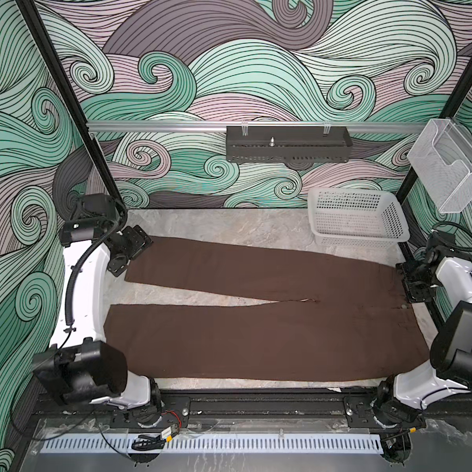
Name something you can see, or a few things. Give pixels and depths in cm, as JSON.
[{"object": "black base mounting rail", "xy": [358, 406], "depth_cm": 75.3}, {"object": "white plastic laundry basket", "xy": [338, 218], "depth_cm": 121.6}]
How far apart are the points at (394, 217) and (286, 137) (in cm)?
53.5
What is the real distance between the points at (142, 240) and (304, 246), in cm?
64.3
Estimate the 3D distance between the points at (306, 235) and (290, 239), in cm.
7.5
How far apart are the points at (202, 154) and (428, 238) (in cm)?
79.6
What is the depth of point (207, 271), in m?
1.04
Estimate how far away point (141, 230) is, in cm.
72.3
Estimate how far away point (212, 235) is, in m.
1.17
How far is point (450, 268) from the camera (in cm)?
59.0
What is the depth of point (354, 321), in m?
0.91
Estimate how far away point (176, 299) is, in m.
0.97
